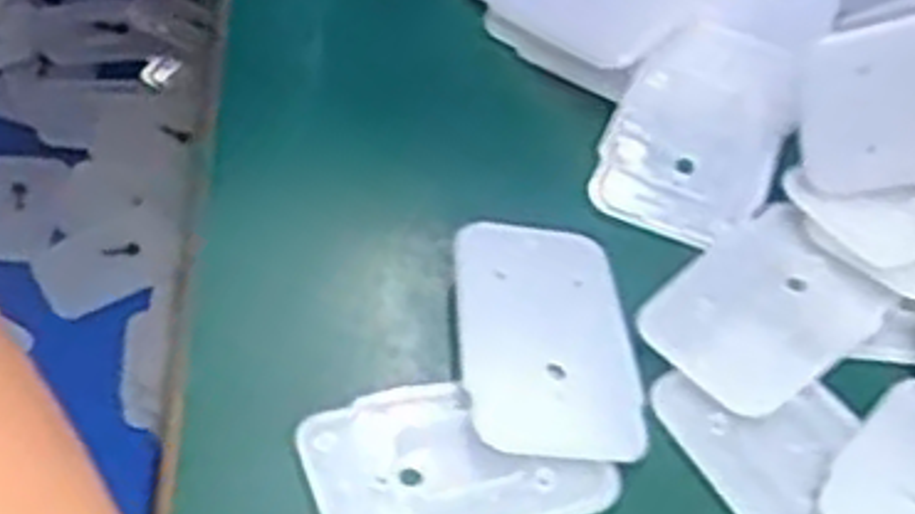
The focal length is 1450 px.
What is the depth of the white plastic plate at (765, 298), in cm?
37.3
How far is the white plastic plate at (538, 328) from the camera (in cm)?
35.7
